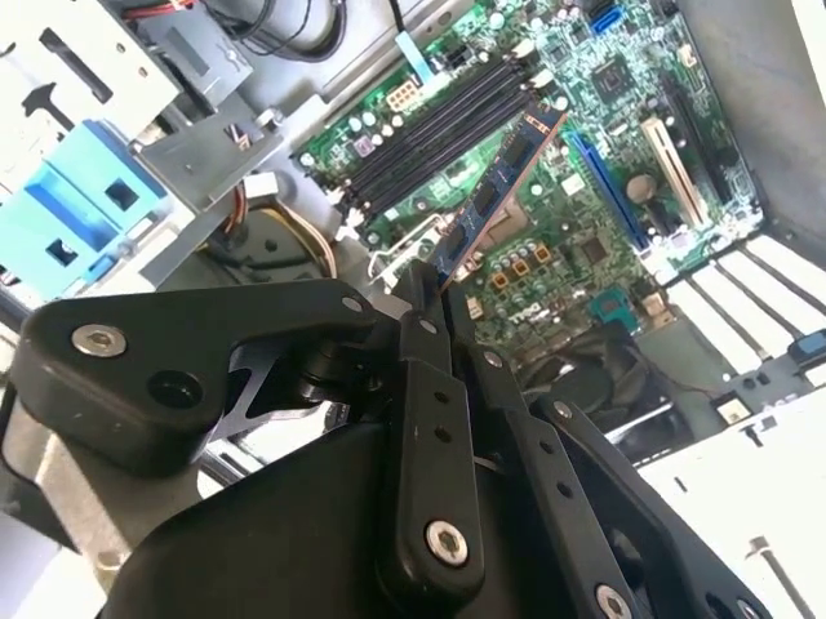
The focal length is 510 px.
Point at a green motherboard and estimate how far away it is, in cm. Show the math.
Position in the image: (558, 267)
Edge pixels: (439, 38), (662, 312)
Size in the image = sqrt((662 - 439)**2 + (312 - 38)**2) = 353 px
Actual size ~ 24.8 cm
Depth = focal length * actual size / size in the image = 510 * 24.8 / 353 = 35.8 cm
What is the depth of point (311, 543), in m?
0.063
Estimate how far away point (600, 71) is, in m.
0.320
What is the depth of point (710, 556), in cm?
8.6
